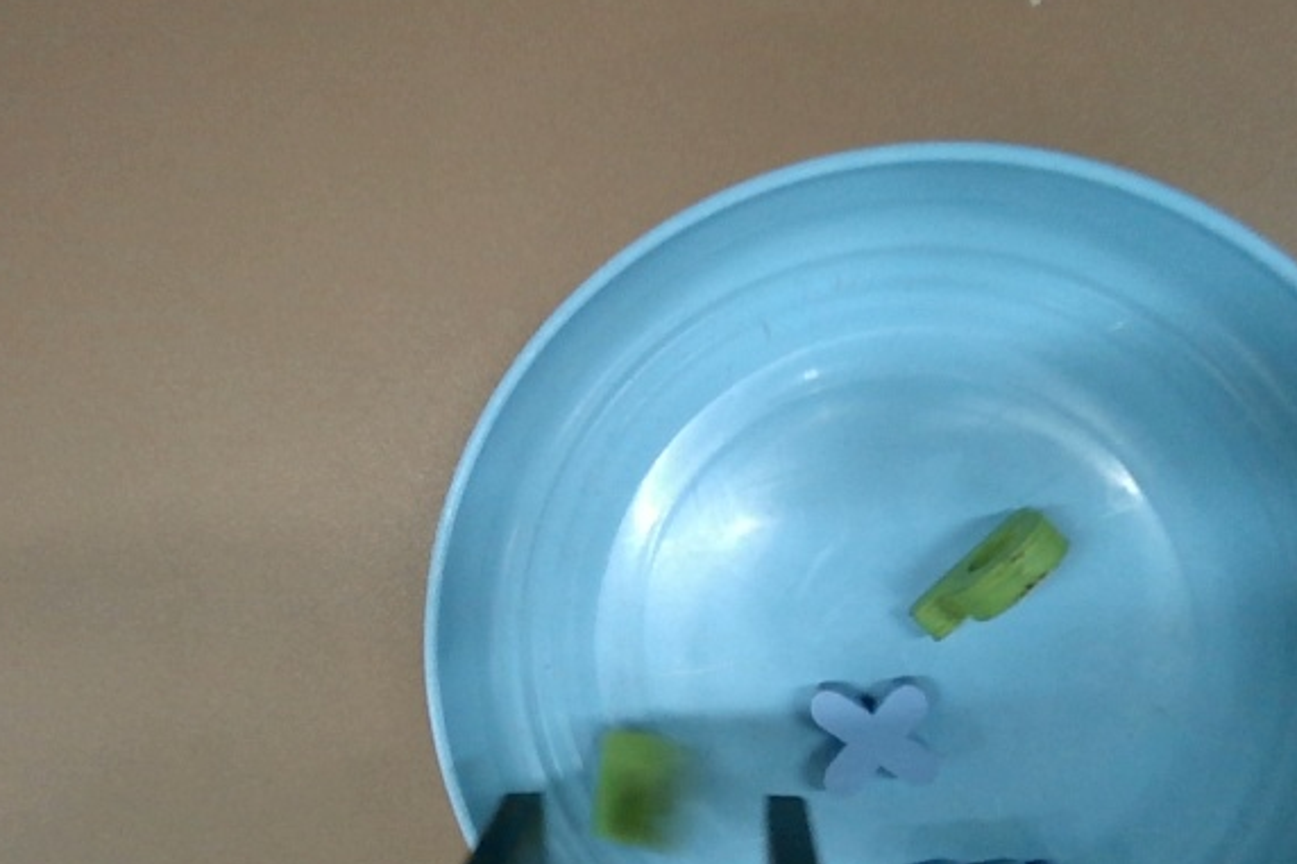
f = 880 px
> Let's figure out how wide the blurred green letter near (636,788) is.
0.7in.
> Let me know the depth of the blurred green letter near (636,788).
7.6in.
